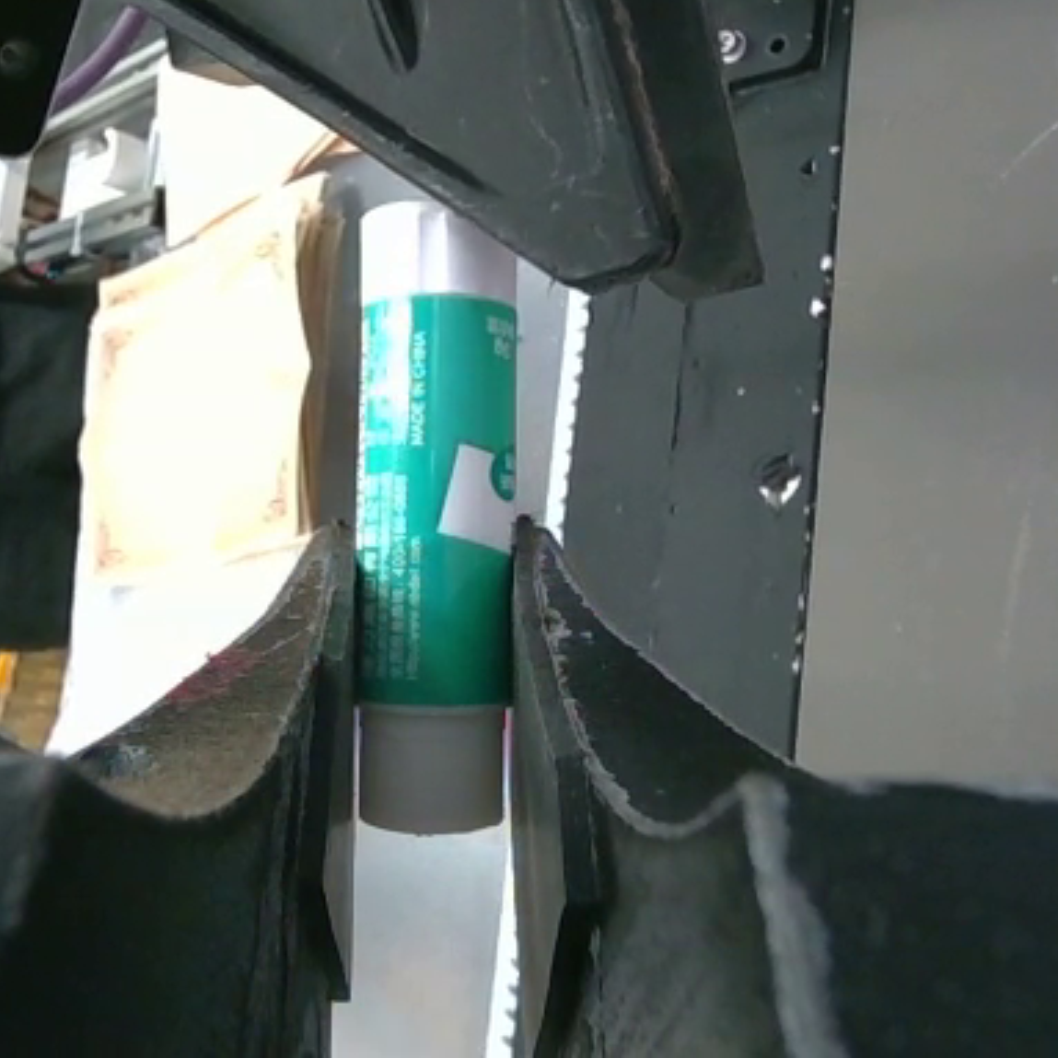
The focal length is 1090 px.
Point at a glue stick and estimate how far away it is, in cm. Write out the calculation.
Location: (435, 283)
Endpoints: (436, 208), (436, 832)
Span in the image = 832 - 208 = 624 px
Actual span ≈ 7.1 cm
Depth = focal length × actual span / span in the image = 1090 × 7.1 / 624 = 12.4 cm
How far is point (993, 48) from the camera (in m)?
0.373
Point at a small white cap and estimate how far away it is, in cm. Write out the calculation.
Location: (429, 761)
Endpoints: (432, 711), (432, 832)
Span in the image = 832 - 711 = 121 px
Actual span ≈ 1.4 cm
Depth = focal length × actual span / span in the image = 1090 × 1.4 / 121 = 12.6 cm
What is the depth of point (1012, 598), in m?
0.340
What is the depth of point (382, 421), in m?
0.126
